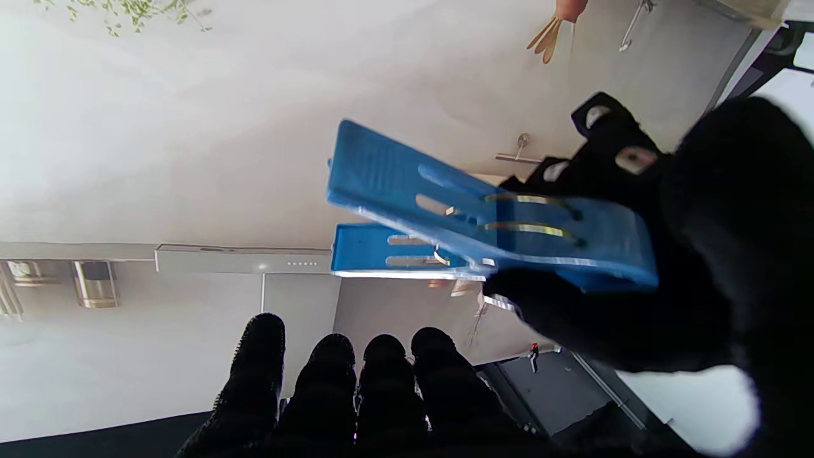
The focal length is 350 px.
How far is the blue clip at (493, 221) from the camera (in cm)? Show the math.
Actual size: about 3.7 cm
Endpoints: (477, 274), (503, 189)
Size in the image = sqrt((503 - 477)^2 + (274 - 189)^2) = 89 px
Depth = focal length * actual size / size in the image = 350 * 3.7 / 89 = 14.6 cm
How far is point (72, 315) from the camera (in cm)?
61.9
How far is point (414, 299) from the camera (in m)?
0.893
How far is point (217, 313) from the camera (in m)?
0.724
